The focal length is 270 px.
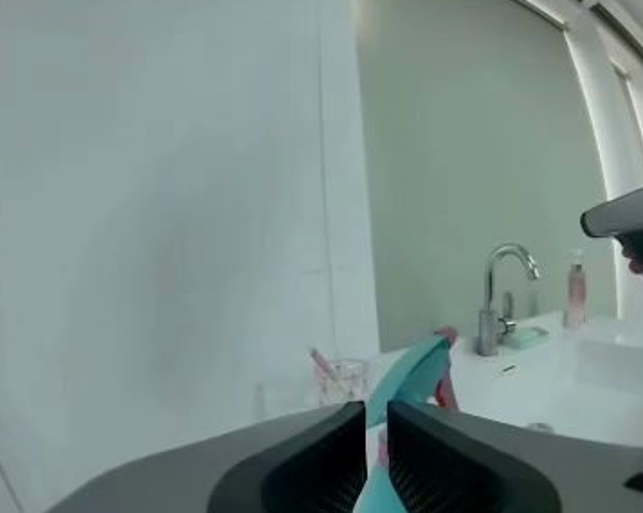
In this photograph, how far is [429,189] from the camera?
76.8 cm

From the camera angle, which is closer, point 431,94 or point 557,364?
point 557,364

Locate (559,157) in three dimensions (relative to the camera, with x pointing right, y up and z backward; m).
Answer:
(1.046, 0.471, -0.899)

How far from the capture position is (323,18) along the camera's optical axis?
1.951 feet

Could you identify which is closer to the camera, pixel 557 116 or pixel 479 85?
pixel 479 85

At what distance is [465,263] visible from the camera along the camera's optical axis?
0.772 m

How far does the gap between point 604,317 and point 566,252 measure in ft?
1.249

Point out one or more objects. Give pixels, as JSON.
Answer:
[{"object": "bottle", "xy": [427, 357]}]

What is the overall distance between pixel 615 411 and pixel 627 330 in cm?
27.4

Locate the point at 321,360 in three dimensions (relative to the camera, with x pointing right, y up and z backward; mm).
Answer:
(-3, -155, -389)

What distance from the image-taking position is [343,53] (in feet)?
1.946

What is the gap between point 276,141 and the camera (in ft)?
1.815

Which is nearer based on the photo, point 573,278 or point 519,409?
point 519,409

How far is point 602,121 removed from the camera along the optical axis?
95.5 cm

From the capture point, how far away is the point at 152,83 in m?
0.521

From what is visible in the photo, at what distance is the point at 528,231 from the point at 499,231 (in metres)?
0.161

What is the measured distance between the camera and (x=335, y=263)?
1.811ft

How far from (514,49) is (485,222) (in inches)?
37.59
